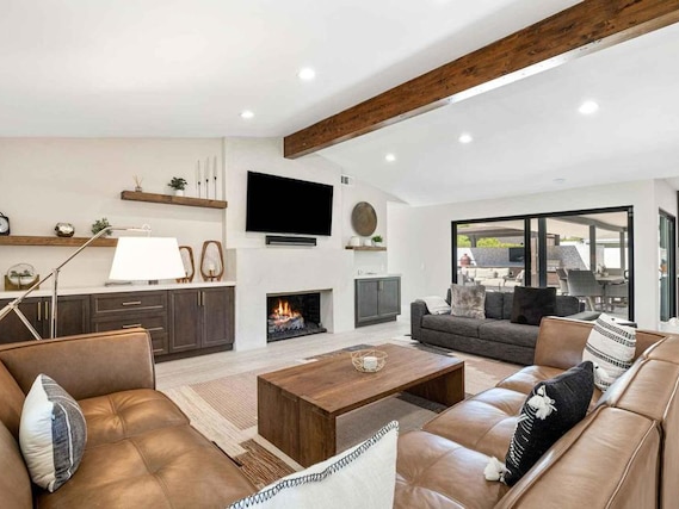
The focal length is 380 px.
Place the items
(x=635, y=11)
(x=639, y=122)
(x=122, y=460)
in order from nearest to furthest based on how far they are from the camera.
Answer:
(x=122, y=460)
(x=635, y=11)
(x=639, y=122)

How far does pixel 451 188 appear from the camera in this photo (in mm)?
6656

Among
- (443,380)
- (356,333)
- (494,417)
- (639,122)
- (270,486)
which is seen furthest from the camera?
(356,333)

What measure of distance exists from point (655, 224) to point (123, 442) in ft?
20.9

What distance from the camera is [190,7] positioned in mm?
2208

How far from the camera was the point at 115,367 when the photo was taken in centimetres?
230

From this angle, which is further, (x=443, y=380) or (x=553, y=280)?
(x=553, y=280)

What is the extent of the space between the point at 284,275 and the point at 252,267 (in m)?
0.52

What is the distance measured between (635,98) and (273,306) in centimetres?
497

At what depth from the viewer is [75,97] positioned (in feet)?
10.4

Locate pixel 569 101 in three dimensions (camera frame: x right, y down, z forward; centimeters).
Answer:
(226, -150, 368)

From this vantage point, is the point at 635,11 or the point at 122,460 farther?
the point at 635,11

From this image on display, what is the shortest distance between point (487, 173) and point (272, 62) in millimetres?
3908

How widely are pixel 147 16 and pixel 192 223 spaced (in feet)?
10.3

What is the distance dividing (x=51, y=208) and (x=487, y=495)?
4818mm

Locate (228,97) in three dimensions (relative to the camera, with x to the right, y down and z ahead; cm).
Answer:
(-105, -149, 367)

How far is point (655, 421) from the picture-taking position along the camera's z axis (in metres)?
1.06

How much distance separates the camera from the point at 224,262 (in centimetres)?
524

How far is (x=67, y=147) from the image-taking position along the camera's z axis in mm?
4290

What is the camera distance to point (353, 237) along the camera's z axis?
259 inches

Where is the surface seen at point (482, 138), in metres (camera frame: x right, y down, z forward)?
(1.81, -1.46, 4.78)

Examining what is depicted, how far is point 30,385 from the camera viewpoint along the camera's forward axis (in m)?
2.03

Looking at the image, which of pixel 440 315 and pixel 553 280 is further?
pixel 553 280
